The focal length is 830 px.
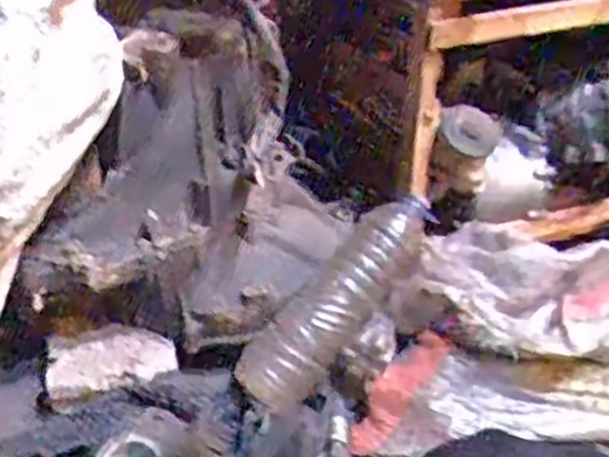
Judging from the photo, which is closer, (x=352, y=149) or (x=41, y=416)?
(x=41, y=416)

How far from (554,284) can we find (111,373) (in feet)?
1.706

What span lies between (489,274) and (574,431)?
0.188 metres

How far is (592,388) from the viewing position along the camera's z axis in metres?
0.947

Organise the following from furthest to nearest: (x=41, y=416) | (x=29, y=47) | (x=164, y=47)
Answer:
1. (x=41, y=416)
2. (x=164, y=47)
3. (x=29, y=47)

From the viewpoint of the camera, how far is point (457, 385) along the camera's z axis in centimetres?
97.1

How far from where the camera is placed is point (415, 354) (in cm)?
100.1

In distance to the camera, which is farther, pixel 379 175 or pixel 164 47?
pixel 379 175

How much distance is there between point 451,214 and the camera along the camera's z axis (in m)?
1.090

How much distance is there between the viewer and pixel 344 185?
3.871 feet

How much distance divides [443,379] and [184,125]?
41.2cm

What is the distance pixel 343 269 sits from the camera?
39.35 inches

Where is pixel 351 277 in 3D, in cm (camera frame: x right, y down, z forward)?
(5.3, 5.7, 99.6)

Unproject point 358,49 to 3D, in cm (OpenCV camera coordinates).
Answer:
(6.1, -20.6, 96.3)

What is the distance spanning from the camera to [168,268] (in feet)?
3.211

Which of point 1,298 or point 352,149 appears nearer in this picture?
point 1,298

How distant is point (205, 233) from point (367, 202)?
11.55 inches

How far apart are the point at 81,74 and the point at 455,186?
1.627 feet

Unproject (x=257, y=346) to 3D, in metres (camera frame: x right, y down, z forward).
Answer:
(-0.057, 0.140, 0.999)

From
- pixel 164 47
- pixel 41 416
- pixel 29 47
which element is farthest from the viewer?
pixel 41 416

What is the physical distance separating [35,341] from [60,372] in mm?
48

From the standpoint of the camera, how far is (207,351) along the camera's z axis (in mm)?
1015

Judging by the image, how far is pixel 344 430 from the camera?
986 mm
